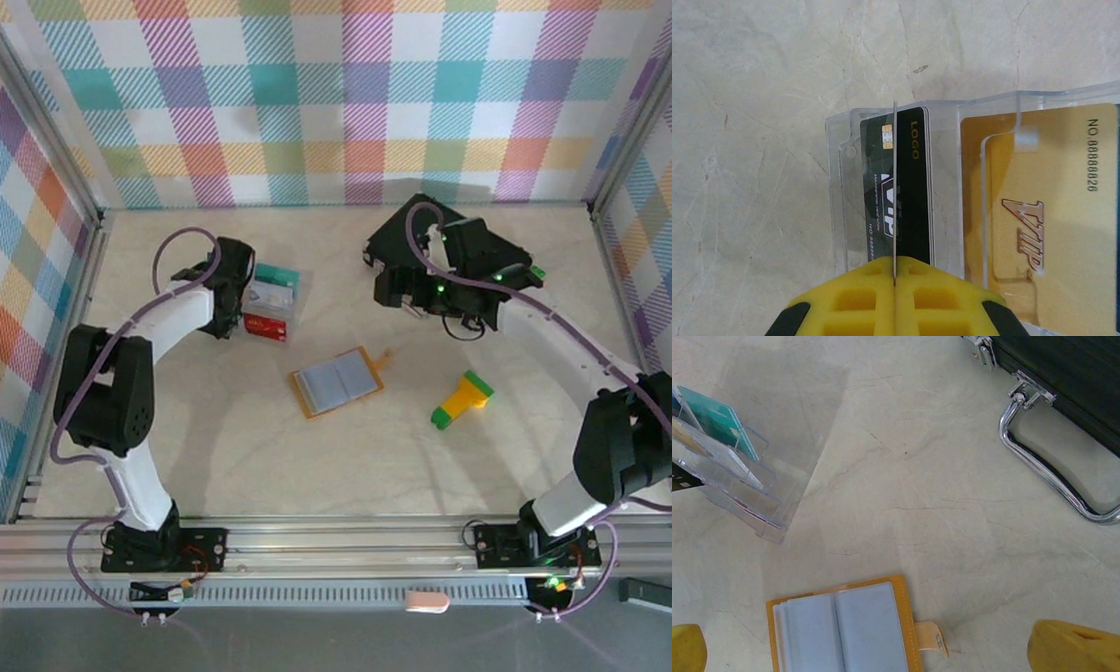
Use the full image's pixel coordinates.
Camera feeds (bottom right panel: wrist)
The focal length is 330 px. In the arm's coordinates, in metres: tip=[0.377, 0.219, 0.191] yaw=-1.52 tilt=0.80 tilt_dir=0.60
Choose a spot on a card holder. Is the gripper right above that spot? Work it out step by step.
Card holder: at (843, 650)
Going straight down, the gripper lands at: (977, 604)
Error right in the picture: about -0.118 m
Error up in the picture: about -0.041 m
Picture right, in the arm's axes = (cos(yaw), sin(yaw)) = (cos(-1.52), sin(-1.52)) = (0.051, -0.999)
Picture up, in the arm's axes = (-sin(yaw), cos(yaw)) = (0.999, 0.051)
Move = error right * picture right + error up * picture up = -0.118 * (0.051, -0.999) + (-0.041) * (0.999, 0.051) = (-0.047, 0.116) m
Target = tip + move = (0.377, 0.219) + (-0.047, 0.116) = (0.330, 0.335) m
Distance to move = sqrt((-0.047)^2 + 0.116^2) = 0.125 m
Lined up (within 0.02 m)? 0.125 >= 0.02, so no
